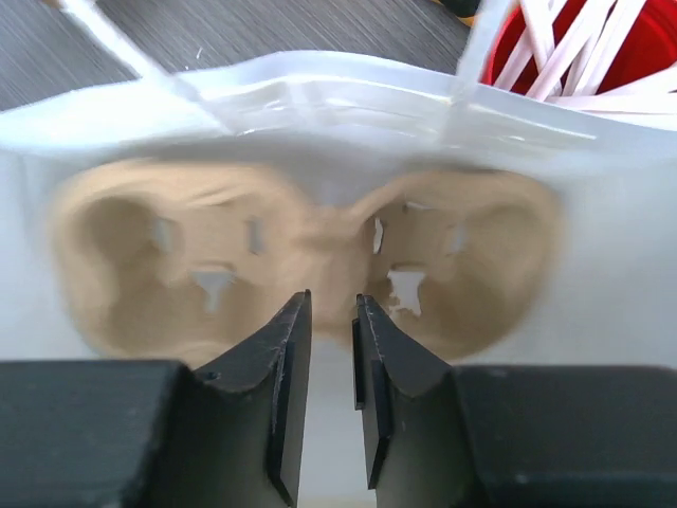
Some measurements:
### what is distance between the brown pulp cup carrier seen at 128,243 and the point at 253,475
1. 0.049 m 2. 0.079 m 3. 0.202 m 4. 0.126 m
4

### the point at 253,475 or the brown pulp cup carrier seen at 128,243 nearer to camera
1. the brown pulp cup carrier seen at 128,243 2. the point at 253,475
2

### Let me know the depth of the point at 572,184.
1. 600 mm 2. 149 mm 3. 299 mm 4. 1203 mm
2

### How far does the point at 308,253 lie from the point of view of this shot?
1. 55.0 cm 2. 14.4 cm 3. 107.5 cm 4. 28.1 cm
2

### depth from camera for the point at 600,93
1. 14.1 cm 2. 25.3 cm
2

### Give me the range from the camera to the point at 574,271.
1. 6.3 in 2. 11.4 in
1

